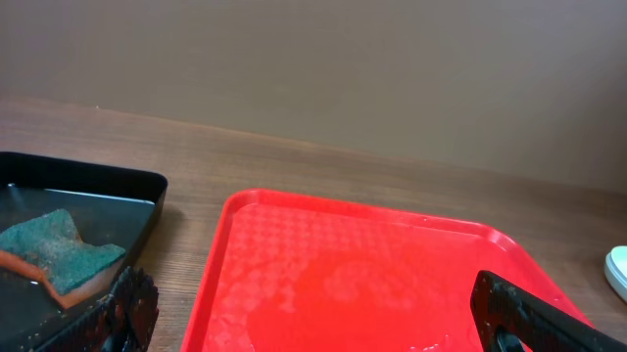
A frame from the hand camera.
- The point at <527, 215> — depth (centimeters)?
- 57.3 centimetres.
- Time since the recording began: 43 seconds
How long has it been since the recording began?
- It has been 43 seconds since the recording began.
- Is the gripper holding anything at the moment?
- No, the gripper's jaws are apart with nothing held between them.
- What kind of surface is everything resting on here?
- Everything is resting on a brown surface that looks like wood, with a plain wall behind it.
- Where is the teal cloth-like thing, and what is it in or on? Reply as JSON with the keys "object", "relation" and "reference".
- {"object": "teal cloth-like thing", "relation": "in", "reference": "black tray"}
